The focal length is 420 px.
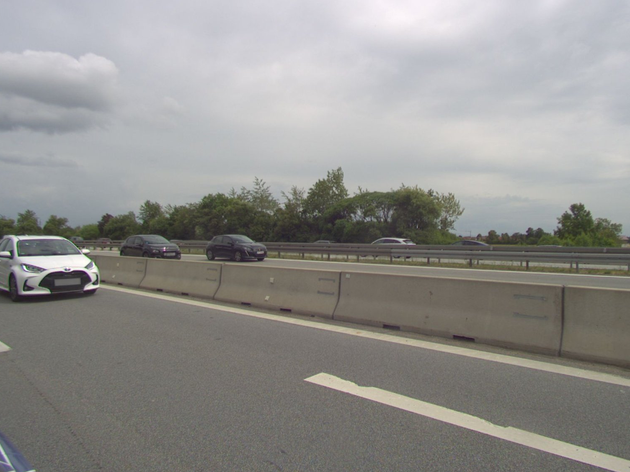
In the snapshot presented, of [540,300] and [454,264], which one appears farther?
[454,264]

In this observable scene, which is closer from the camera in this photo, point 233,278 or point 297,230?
point 233,278

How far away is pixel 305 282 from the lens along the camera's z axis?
7.87 m

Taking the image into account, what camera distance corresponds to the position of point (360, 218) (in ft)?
192

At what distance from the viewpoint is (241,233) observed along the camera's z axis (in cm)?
7255

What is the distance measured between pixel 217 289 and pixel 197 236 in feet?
234

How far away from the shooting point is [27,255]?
1121 centimetres

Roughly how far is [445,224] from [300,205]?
25.1m

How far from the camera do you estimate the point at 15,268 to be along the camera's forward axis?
10652 millimetres

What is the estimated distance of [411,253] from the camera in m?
19.6

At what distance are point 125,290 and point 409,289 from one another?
326 inches

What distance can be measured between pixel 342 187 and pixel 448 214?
1575cm

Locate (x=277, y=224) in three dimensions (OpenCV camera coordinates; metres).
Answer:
(-6.15, -1.75, 68.24)

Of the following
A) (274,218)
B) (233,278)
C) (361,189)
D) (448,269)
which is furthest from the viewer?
(274,218)

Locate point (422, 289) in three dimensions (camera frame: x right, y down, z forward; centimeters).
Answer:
(162, 78, 628)

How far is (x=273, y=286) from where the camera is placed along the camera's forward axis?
844 cm

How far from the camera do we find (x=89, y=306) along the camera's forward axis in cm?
884

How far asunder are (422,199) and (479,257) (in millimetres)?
34235

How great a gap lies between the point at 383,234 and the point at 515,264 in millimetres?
35498

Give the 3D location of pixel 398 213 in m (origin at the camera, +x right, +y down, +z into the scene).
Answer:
(10.33, -2.70, 51.07)

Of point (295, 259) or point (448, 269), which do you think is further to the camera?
point (295, 259)

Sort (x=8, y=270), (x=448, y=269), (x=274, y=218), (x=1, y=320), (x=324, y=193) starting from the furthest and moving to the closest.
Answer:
1. (x=274, y=218)
2. (x=324, y=193)
3. (x=448, y=269)
4. (x=8, y=270)
5. (x=1, y=320)

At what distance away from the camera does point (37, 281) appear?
1092 cm
